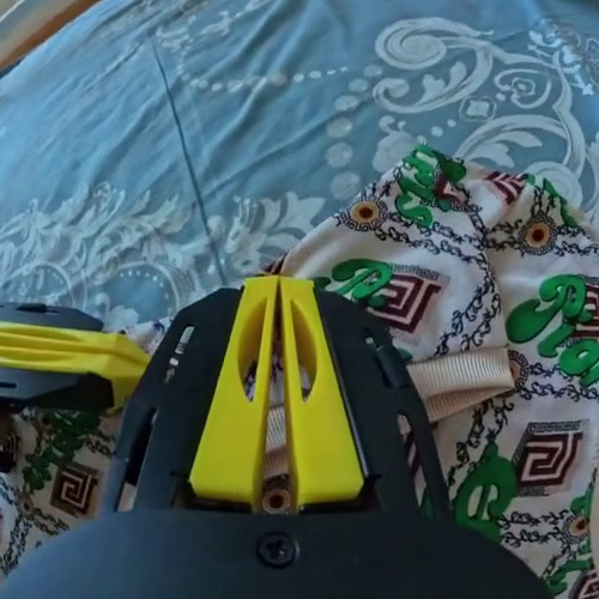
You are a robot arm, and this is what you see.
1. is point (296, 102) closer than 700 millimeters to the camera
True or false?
true
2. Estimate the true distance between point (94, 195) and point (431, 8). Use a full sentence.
The real-world distance between point (94, 195) and point (431, 8) is approximately 477 millimeters.
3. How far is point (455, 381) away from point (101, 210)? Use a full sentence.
The direct distance between point (455, 381) and point (101, 210) works out to 371 millimeters.
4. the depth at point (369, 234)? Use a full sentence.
Relative to the camera, point (369, 234) sits at a depth of 246 millimeters.
